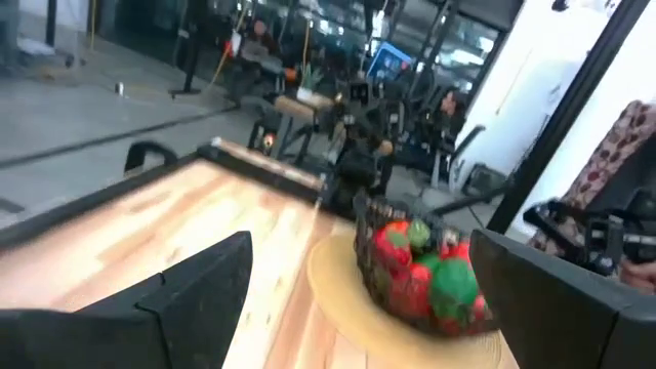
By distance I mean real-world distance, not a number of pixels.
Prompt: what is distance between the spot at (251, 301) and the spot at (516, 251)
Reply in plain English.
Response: Close to 42.6 centimetres.

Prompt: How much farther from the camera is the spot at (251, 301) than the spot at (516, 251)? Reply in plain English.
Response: About 37.1 centimetres further away.

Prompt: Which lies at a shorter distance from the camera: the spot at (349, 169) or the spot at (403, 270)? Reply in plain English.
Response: I'd say the spot at (403, 270).

